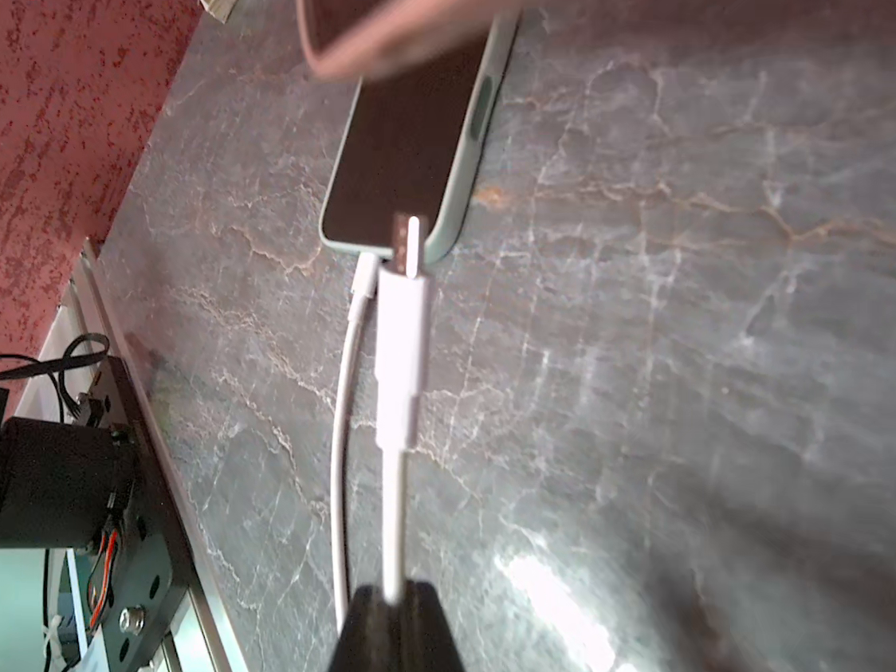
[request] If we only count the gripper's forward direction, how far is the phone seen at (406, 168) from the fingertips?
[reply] Approx. 13.9 cm.
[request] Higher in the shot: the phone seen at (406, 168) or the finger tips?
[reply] The phone seen at (406, 168).
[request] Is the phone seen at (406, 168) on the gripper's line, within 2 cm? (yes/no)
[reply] no
